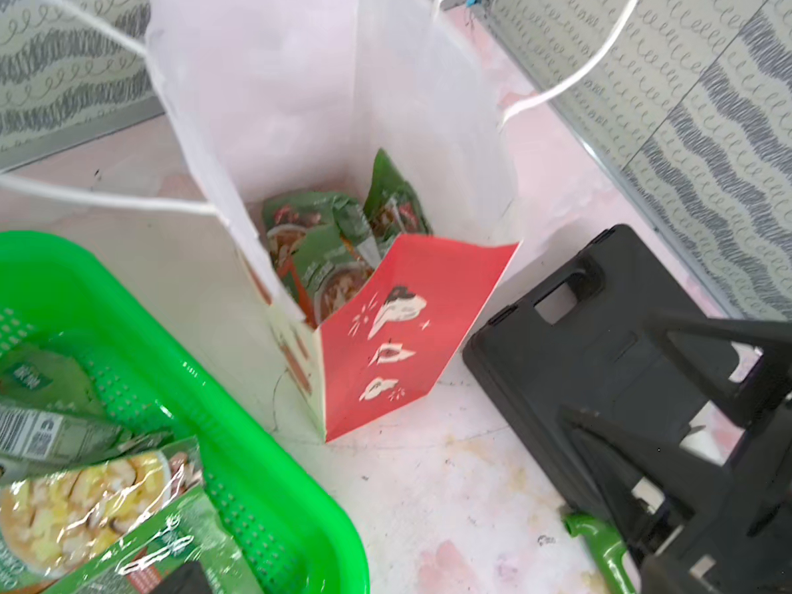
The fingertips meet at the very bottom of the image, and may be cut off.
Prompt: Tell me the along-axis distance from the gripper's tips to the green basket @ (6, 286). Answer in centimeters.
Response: 25.4

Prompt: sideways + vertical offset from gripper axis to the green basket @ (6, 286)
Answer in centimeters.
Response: left by 31.8 and down by 3.7

